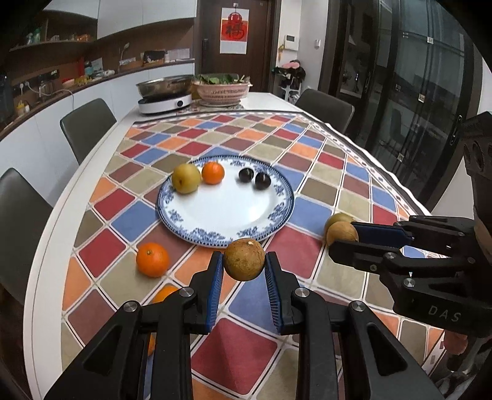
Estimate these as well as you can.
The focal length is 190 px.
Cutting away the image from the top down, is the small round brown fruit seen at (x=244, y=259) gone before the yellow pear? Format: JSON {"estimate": "no"}
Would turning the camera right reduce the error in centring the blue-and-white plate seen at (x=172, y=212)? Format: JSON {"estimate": "no"}
